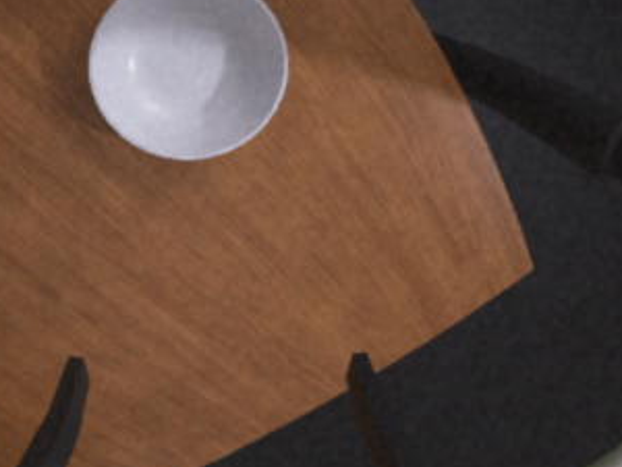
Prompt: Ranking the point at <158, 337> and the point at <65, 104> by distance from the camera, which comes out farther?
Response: point at <158, 337>

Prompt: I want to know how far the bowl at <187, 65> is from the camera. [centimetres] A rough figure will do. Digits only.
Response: 35

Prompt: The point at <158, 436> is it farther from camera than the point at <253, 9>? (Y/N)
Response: Y

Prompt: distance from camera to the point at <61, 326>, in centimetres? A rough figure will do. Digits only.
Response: 44

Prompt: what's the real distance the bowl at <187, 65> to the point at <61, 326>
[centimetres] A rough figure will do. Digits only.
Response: 30

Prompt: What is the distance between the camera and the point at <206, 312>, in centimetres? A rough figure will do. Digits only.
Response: 48

